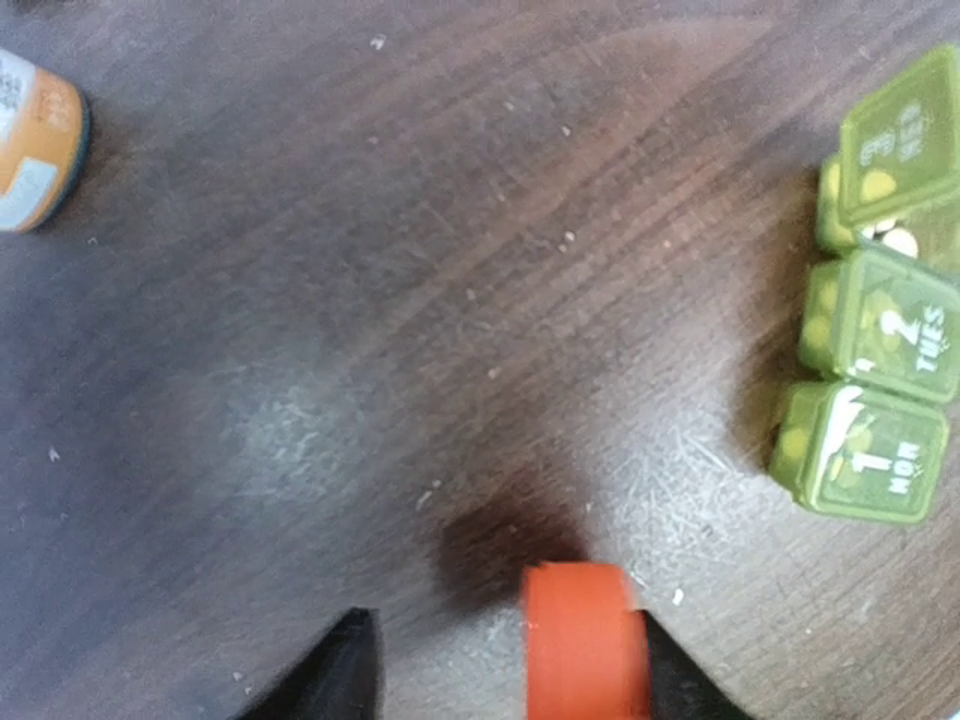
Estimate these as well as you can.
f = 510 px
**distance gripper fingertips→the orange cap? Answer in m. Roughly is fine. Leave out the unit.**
0.02

